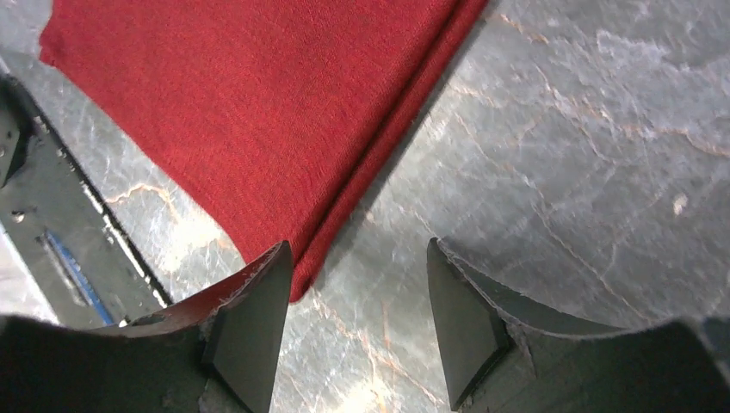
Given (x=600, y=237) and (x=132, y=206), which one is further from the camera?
(x=132, y=206)

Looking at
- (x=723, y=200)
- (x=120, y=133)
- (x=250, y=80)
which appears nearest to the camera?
(x=723, y=200)

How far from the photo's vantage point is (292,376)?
0.198 meters

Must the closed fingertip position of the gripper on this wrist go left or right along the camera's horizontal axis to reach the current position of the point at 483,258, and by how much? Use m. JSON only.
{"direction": "right", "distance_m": 0.048}

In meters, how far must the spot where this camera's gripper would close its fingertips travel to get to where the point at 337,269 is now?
0.031

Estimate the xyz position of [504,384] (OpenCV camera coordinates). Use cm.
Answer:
(2.6, 3.2, 6.8)

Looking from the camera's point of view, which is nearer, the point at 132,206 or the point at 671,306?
the point at 671,306

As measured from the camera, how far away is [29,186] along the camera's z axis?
11.46 inches

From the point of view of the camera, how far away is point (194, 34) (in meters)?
0.196

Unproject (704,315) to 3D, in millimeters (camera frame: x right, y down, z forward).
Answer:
(107, 34, 116)

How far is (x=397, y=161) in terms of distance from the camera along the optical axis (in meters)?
0.155

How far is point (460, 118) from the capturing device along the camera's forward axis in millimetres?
142

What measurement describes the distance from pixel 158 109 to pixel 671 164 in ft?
0.792

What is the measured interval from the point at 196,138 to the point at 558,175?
17.8cm

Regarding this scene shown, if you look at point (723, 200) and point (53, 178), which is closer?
point (723, 200)

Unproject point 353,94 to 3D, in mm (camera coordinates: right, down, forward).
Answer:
(-4, -47, 153)

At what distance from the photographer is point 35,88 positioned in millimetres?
275

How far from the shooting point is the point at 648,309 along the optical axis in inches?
4.83

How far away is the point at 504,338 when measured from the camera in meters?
0.068

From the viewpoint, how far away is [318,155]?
0.164 m

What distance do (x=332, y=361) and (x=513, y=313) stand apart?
12.8 centimetres

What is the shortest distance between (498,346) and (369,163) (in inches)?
3.75

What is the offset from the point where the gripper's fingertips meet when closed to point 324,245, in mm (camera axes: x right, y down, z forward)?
(-16, 0, 18)

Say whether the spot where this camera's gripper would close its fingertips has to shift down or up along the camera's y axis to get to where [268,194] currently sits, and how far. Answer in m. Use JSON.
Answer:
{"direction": "up", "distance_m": 0.024}

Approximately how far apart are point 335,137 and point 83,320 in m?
0.261

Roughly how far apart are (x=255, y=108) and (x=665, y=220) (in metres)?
0.171

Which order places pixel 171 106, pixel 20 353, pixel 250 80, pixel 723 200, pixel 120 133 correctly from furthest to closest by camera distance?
pixel 120 133
pixel 171 106
pixel 250 80
pixel 723 200
pixel 20 353
